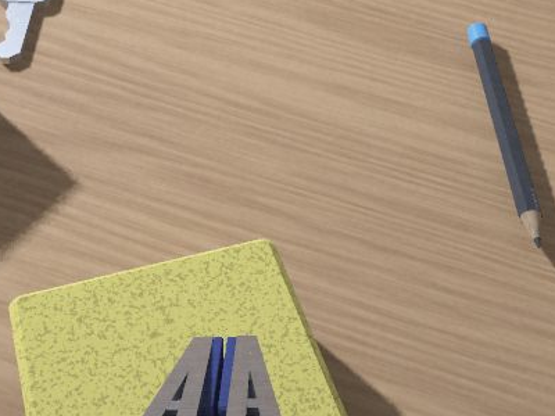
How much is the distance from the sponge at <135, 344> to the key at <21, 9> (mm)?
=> 160 millimetres
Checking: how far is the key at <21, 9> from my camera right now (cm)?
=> 29.5 centimetres
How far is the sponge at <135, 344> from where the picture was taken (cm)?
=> 18.5 centimetres
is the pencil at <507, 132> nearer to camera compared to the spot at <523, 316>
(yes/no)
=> no
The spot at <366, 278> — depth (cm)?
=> 23.4 centimetres
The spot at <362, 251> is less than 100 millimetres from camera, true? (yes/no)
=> no
